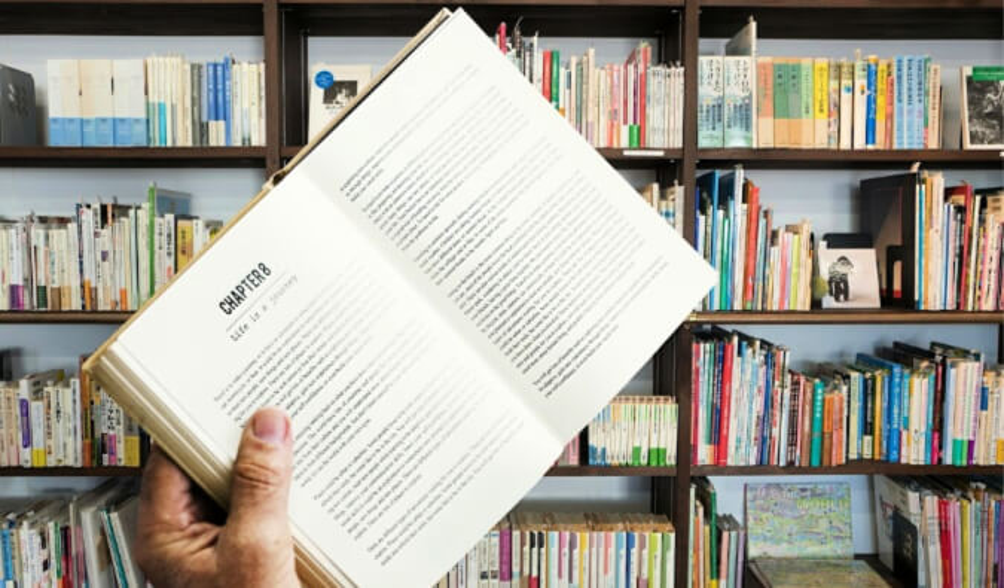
1. how wide the book with white cover at (97, 103) is? Use m.
Around 0.07 m, I'd say.
2. Which is the more faraway one, the book with white cover at (97, 103) or the hardcover book at (799, 521)?
The hardcover book, I'd say.
3. Looking at this photo, what's the depth of the wooden shelf at (606, 152)? Use m.
About 1.93 m.
